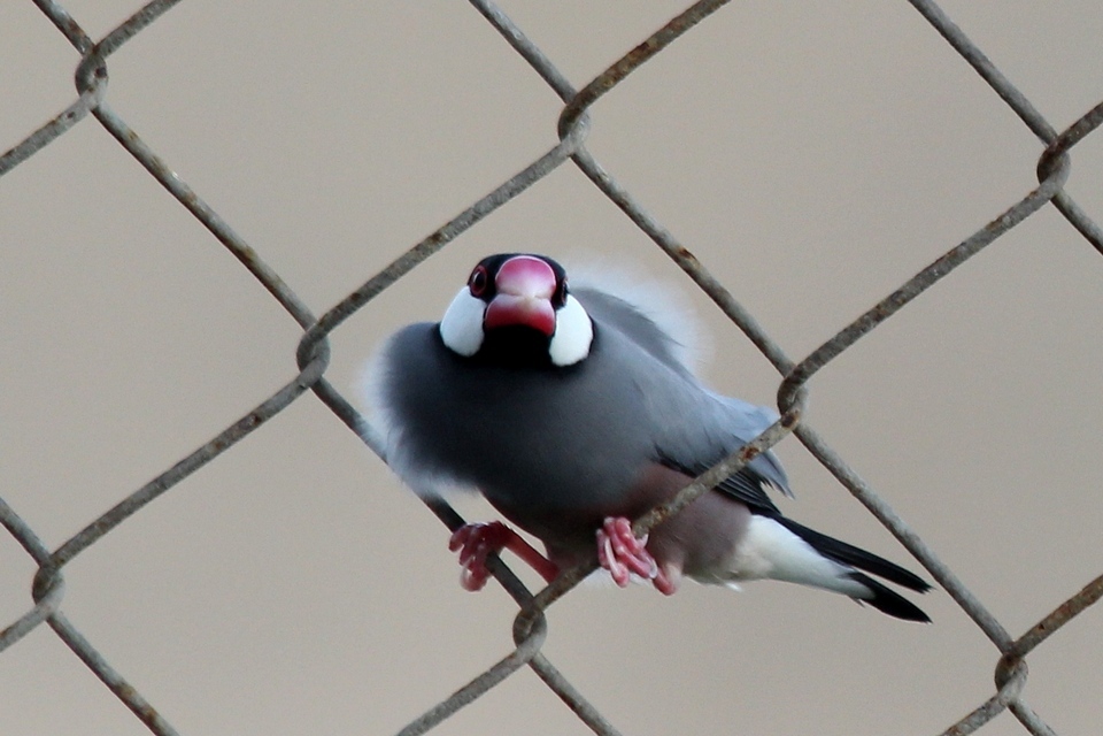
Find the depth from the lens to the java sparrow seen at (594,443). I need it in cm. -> Around 38 cm
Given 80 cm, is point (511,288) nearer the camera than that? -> Yes
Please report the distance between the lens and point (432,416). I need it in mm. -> Around 388 mm
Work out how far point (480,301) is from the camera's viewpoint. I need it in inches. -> Around 15 in
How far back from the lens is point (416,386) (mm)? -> Around 391 mm
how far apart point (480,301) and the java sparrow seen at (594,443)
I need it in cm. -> Around 3 cm
